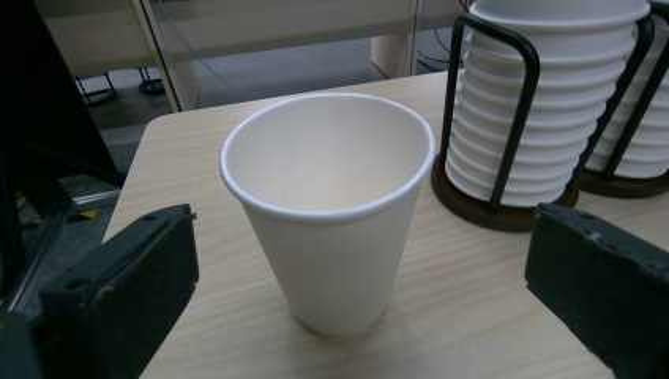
**Would a ruler show the cup seen at 325,158 as wider than 18 cm? Format: JSON**
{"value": false}

**What is the length of the cup seen at 325,158 at its widest or tallest, whichever is longer (centimeters)? Format: JSON**
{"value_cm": 10.3}

